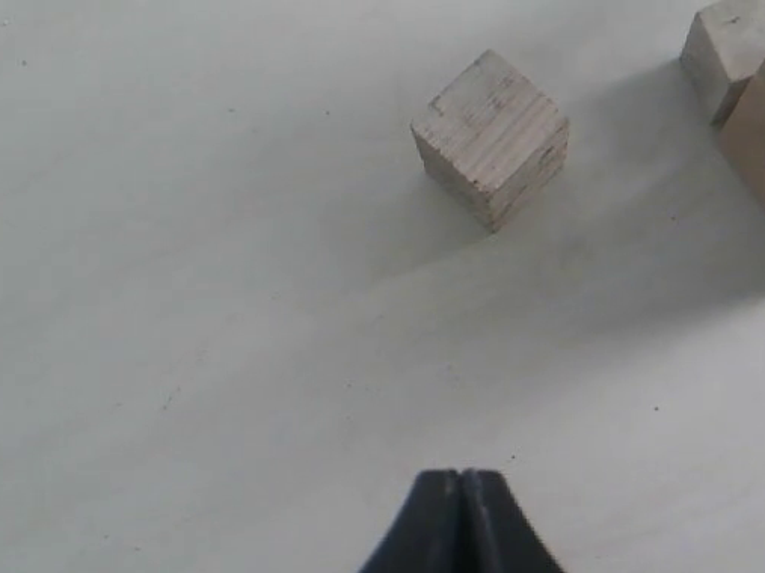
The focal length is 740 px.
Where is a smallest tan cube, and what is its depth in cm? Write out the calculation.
Location: (489, 136)
Edge pixels: (443, 90), (540, 187)
Span in pixels = sqrt((540 - 443)^2 + (187 - 90)^2) = 137 px
Physical span: about 6.4 cm
Distance = focal length * physical span / span in pixels = 740 * 6.4 / 137 = 34.6 cm
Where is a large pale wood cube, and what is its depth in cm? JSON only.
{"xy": [735, 33], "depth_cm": 32.7}
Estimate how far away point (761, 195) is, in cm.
34.6
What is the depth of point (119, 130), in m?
0.391
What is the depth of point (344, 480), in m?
0.347
